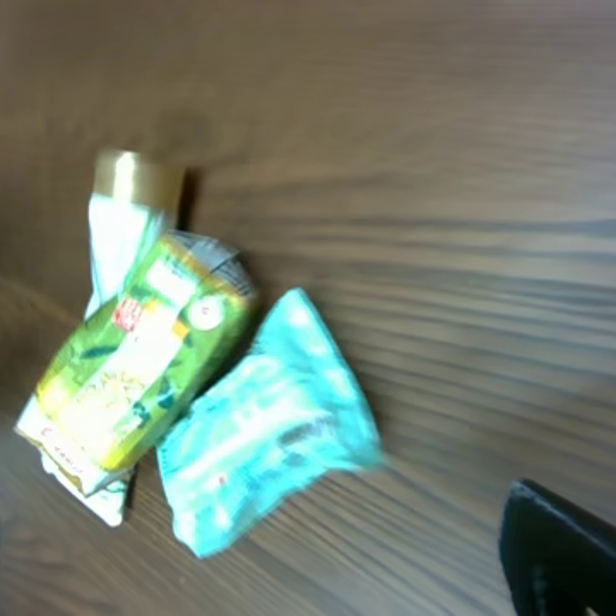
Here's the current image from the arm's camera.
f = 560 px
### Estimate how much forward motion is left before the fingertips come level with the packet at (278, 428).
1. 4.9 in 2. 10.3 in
1

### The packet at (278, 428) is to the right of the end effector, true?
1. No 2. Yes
2

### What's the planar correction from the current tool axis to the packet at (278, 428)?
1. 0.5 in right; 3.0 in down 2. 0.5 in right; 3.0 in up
1

